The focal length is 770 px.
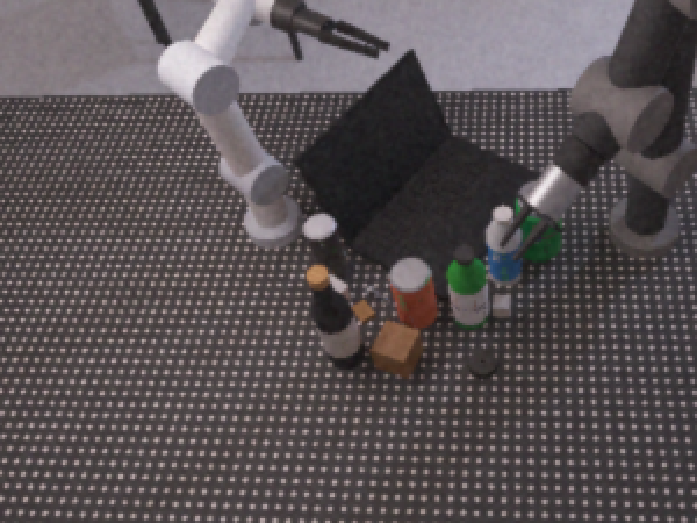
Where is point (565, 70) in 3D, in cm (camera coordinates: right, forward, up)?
(71.1, 244.5, 62.6)

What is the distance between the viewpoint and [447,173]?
1.464m

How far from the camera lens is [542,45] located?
8.322 feet

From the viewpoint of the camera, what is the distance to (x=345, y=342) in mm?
1209

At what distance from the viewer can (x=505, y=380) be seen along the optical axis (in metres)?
1.208

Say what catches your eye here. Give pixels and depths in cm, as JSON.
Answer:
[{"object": "block", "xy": [398, 349], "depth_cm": 121.0}, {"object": "can", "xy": [414, 294], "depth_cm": 120.2}, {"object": "bottle", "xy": [503, 259], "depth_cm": 124.3}]

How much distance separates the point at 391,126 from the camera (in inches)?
55.61

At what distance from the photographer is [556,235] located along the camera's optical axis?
49.97 inches

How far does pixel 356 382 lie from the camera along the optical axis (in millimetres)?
1259

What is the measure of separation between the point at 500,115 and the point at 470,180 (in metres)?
0.196

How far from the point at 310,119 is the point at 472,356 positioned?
66.9 cm

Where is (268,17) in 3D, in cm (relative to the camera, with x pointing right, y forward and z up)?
(-14.3, 142.7, 44.4)

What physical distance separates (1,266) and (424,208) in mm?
788

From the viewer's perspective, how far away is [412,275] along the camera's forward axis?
1209 mm

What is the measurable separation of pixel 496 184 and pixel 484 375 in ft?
1.303
